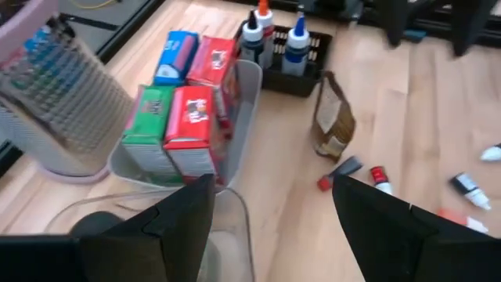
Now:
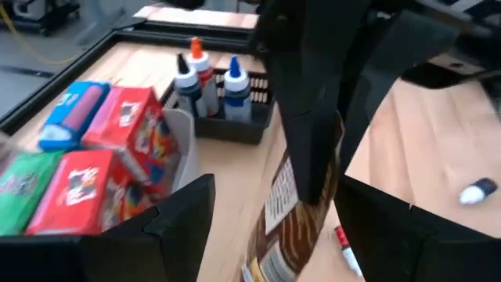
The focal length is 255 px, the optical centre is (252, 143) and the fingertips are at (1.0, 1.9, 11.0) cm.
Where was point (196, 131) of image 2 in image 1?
[263, 80]
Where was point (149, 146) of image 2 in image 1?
[229, 89]
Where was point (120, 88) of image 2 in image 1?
[210, 38]
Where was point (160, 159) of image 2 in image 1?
[232, 101]
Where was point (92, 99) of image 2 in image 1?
[188, 45]
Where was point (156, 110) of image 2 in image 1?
[234, 59]
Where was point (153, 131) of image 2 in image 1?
[231, 77]
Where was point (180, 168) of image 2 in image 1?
[242, 112]
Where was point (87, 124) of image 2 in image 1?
[188, 66]
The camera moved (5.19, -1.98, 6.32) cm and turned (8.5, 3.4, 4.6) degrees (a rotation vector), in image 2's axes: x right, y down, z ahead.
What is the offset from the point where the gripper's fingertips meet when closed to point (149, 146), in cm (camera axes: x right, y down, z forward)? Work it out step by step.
Match in image 1: (229, 89)
Lens distortion: small
Without the rotation = (229, 89) rotated by (-8.5, -3.4, -4.6) degrees = (212, 130)
Parallax in x = 212 − 149 = 63 px
Pixels from centre = 212 − 252 = -40 px
Depth = (focal length × move right − pixels from centre × move ahead) / parallax = (255 × 5.19 − (-40) × 6.32) / 63 = (1323.45 − (-252.8)) / 63 = 1576.25 / 63 = 25.0 cm
Right of the camera = (x − centre x) × depth / focal length = (149 − 252) × 25.0 / 255 = -10.1 cm
Down from the camera = (y − centre y) × depth / focal length = (146 − 143) × 25.0 / 255 = 0.3 cm
From the fingertips = (right, down, depth) − fingertips = (-10.1, 0.3, 25.0) − (1.0, 1.9, 11.0) = (-11.1, -1.6, 14.0) cm
Between the fingers? no
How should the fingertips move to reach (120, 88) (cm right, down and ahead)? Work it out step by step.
Match in image 1: (210, 38)
Lens distortion: small
Without the rotation = (210, 38) rotated by (-8.5, -3.4, -4.6) degrees = (190, 83)
Parallax in x = 190 − 120 = 70 px
Pixels from centre = 190 − 252 = -62 px
Depth = (focal length × move right − pixels from centre × move ahead) / parallax = (255 × 5.19 − (-62) × 6.32) / 70 = (1323.45 − (-391.84)) / 70 = 1715.29 / 70 = 24.5 cm
Right of the camera = (x − centre x) × depth / focal length = (120 − 252) × 24.5 / 255 = -12.7 cm
Down from the camera = (y − centre y) × depth / focal length = (88 − 143) × 24.5 / 255 = -5.3 cm
From the fingertips = (right, down, depth) − fingertips = (-12.7, -5.3, 24.5) − (1.0, 1.9, 11.0) = (-13.7, -7.2, 13.5) cm
Between the fingers? no
